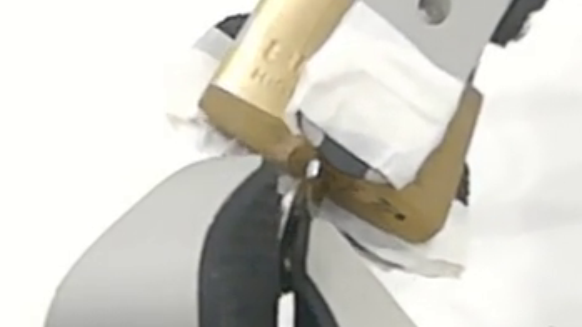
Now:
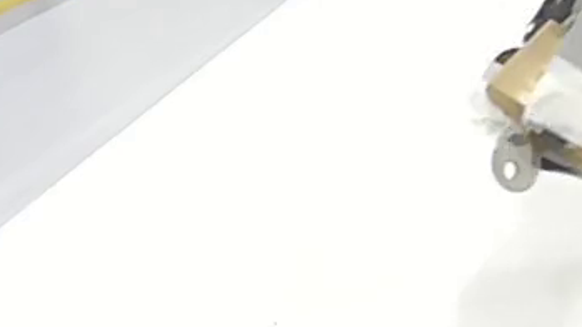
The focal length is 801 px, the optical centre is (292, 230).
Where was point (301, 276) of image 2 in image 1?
[9, 304]
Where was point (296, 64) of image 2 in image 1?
out of view
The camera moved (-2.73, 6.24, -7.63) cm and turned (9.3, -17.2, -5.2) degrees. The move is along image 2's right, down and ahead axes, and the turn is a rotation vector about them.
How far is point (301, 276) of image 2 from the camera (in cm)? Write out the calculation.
Match in image 1: (9, 304)
Lens distortion: small
With the camera's turn undone = (9, 304) rotated by (-9.3, 17.2, 5.2) degrees = (246, 416)
Shift in y = 416 − 276 = 140 px
Pixels from centre = 416 − 230 = 186 px
Depth = (focal length × move down − pixels from centre × move ahead) / shift = (801 × 6.24 − 186 × (-7.63)) / 140 = (4998.24 − (-1419.18)) / 140 = 6417.42 / 140 = 45.8 cm
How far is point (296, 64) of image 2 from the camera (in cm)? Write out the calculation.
Match in image 1: out of view, so can't triangulate
Depth ≈ 66.7 cm
